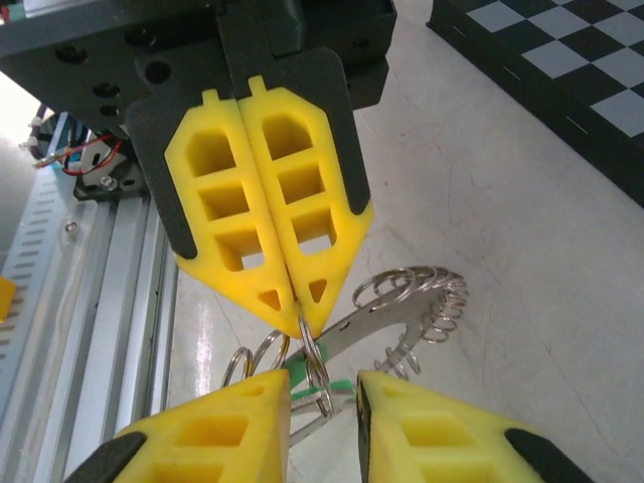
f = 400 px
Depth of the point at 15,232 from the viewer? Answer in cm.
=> It's 34.4cm away.
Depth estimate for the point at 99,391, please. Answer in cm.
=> Somewhere near 26.8cm.
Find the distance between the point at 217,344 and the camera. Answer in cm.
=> 27.7cm, roughly.
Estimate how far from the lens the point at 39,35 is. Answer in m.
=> That's 0.088m.
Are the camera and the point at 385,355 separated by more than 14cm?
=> yes
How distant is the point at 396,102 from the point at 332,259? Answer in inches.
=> Somewhere around 13.0in.
